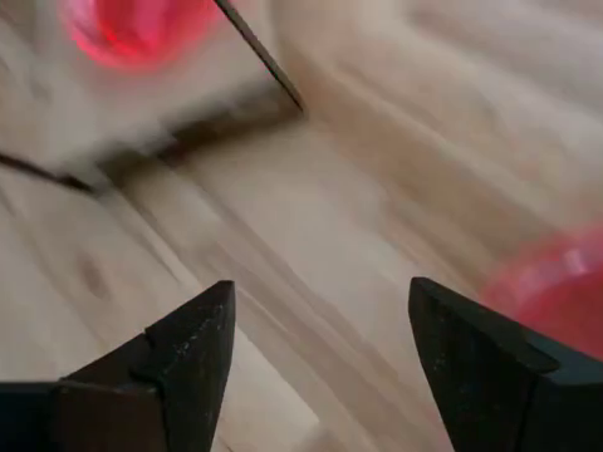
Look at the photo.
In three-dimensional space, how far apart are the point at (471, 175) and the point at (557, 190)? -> 43mm
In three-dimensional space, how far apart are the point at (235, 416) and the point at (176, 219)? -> 146mm
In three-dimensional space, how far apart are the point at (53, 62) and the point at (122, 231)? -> 152mm
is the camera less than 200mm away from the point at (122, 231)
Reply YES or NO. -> NO
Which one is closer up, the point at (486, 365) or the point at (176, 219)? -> the point at (486, 365)
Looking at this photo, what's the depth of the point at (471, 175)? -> 238mm
